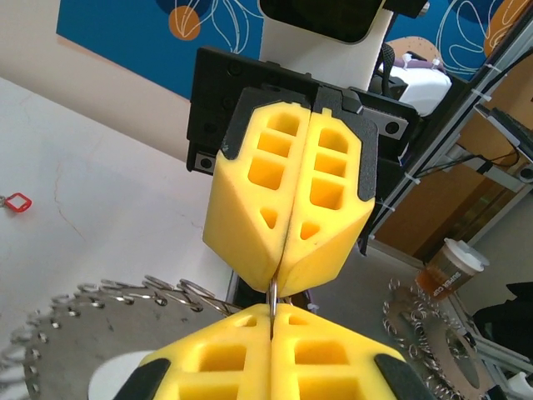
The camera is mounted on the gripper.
### How long is the paper cup located at 450,267, as best you can tell?
A) 8.4 cm
B) 13.7 cm
B

